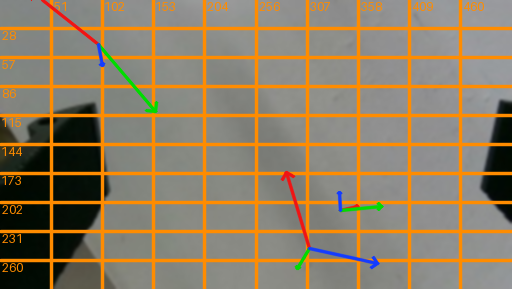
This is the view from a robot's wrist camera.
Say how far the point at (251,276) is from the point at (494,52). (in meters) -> 0.193
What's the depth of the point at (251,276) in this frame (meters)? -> 0.234
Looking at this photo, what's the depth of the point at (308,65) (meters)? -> 0.233
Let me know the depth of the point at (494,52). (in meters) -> 0.232
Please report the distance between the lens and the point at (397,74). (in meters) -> 0.233
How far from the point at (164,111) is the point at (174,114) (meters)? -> 0.006
